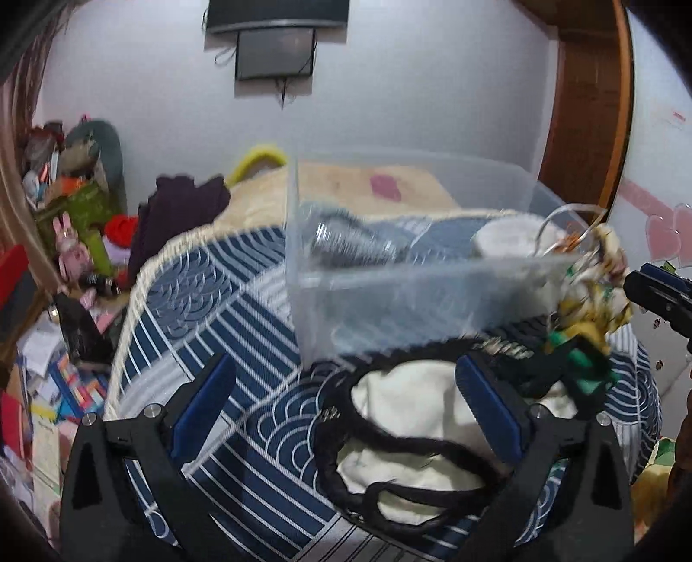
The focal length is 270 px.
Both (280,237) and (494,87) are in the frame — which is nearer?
(280,237)

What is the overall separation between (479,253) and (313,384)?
133 millimetres

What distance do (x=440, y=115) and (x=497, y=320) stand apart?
5.513ft

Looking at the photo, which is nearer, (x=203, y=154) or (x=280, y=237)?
(x=280, y=237)

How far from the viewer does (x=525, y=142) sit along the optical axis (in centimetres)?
157.5

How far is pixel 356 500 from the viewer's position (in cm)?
8.2

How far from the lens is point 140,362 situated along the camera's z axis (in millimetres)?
136

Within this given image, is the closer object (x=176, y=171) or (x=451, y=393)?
(x=451, y=393)

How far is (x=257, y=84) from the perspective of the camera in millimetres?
1054

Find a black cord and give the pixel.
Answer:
[346,432]

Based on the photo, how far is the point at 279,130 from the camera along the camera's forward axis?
125.4cm

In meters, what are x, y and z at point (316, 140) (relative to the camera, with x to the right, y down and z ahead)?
(-0.171, -0.781, 1.344)

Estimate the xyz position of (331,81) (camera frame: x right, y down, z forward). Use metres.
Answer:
(-0.085, -1.066, 1.139)

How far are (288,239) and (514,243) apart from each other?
146 mm

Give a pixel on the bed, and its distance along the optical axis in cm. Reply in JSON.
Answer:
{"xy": [208, 303], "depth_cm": 18.0}

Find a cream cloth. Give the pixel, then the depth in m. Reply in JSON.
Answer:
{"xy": [402, 415], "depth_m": 0.110}

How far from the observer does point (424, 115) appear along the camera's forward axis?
1359 mm

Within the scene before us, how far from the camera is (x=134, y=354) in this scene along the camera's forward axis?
0.14 meters

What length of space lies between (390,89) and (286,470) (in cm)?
165.5

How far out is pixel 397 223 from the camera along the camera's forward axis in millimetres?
261
